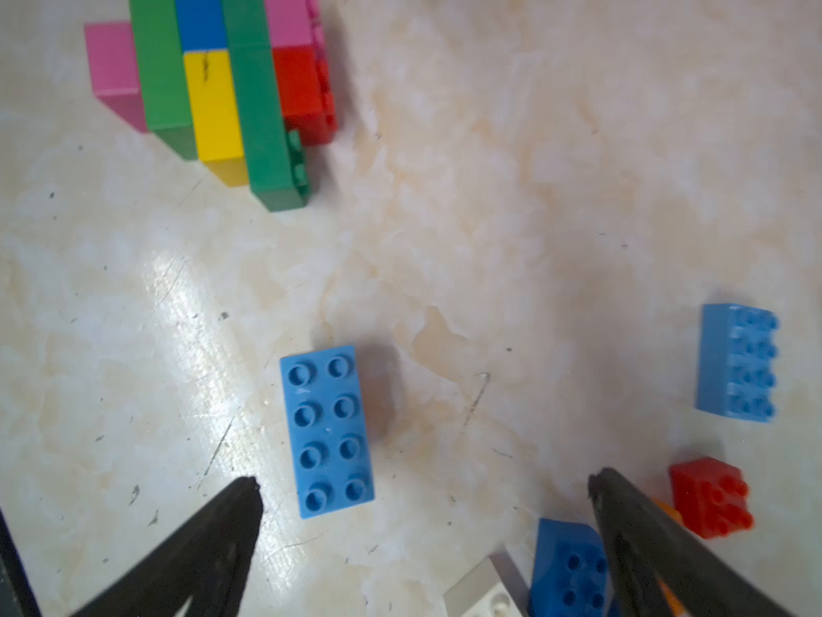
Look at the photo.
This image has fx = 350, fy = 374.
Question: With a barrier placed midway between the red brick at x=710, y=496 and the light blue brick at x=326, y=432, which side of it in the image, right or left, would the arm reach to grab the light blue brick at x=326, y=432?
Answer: left

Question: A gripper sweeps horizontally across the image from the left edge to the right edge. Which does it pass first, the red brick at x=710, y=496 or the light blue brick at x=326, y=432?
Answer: the light blue brick

